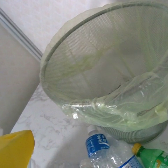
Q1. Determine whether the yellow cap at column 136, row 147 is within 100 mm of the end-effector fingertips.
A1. nope

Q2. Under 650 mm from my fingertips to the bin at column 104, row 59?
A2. yep

